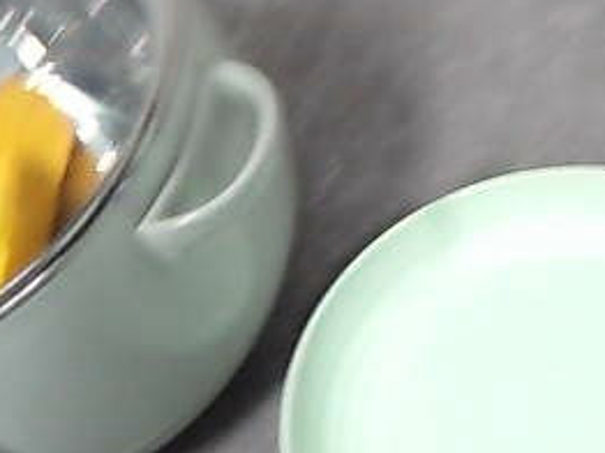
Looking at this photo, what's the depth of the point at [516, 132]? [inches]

The camera is 18.5 in from the point at [516, 132].

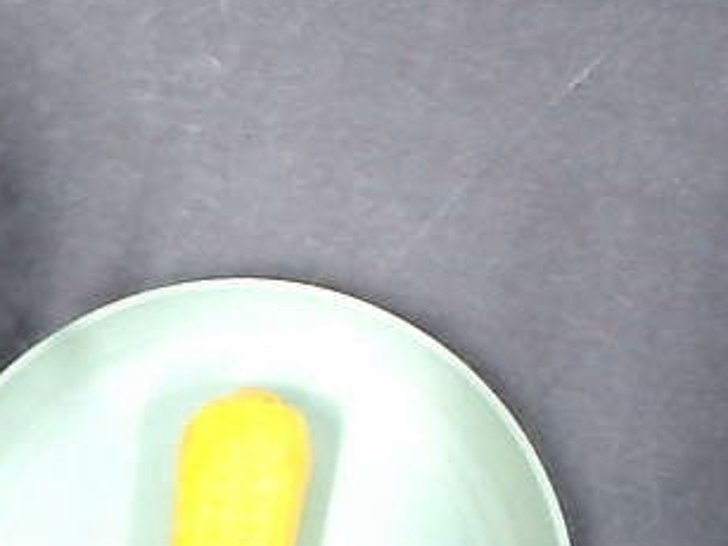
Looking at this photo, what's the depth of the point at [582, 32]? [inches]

The camera is 16.5 in from the point at [582, 32].

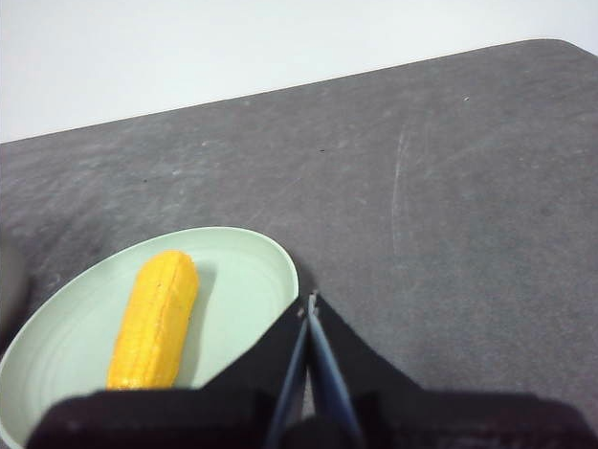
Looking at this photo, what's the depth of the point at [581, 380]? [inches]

The camera is 8.6 in from the point at [581, 380].

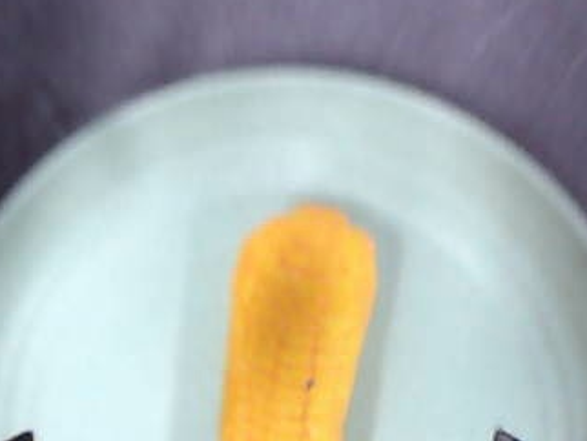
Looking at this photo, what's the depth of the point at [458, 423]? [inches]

The camera is 9.4 in from the point at [458, 423].

